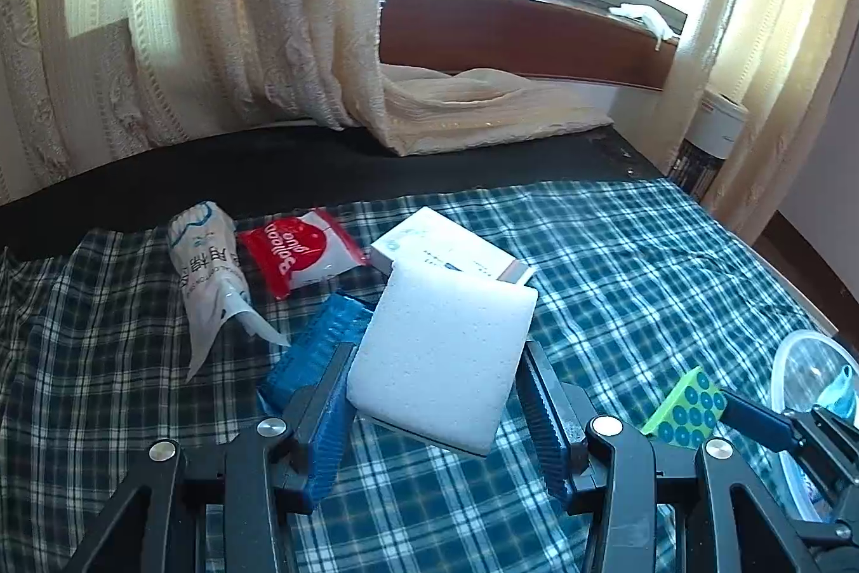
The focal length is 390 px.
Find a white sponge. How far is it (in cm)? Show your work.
Location: (434, 366)
Opposite edges: (368, 327), (513, 376)
Apparent size = sqrt((513 - 368)^2 + (376 - 327)^2) = 153 px
Real size: about 4.2 cm
Distance = focal length * real size / apparent size = 390 * 4.2 / 153 = 10.7 cm
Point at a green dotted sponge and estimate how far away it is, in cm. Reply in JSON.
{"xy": [685, 420], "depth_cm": 14.0}
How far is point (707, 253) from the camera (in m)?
0.35
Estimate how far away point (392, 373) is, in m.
0.10
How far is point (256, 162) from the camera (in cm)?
34.0
